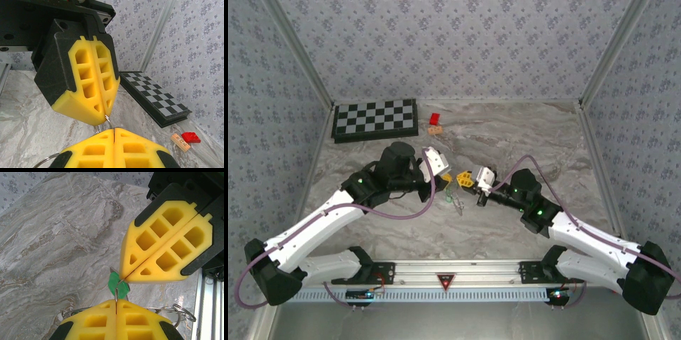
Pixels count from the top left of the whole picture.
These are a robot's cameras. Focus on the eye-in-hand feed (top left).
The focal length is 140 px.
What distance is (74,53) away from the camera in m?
0.09

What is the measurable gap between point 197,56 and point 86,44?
2.185 ft

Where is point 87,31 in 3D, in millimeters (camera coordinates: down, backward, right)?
(-39, -99, -18)

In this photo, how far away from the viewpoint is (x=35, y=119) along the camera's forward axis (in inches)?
15.62

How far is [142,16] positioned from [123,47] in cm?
19.0

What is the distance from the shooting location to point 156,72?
32.98 inches

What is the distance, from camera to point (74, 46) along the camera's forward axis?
0.09 meters

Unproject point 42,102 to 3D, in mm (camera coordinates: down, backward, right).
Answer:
(62, -459, -235)

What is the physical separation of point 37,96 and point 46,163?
24.7cm

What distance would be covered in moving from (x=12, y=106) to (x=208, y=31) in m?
0.79

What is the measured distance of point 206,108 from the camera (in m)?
0.58

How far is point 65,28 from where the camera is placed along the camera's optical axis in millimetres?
93

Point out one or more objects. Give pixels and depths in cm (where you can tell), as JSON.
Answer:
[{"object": "keyring", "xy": [109, 122]}, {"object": "small red block", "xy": [191, 137], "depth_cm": 47.9}, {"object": "folded chessboard", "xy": [154, 101], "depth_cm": 57.2}]

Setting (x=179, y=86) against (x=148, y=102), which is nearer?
(x=148, y=102)

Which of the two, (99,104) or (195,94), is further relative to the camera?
(195,94)

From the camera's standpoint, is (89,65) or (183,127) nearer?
(89,65)

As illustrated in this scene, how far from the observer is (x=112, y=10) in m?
0.14

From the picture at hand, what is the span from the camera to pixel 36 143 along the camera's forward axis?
1.108 feet
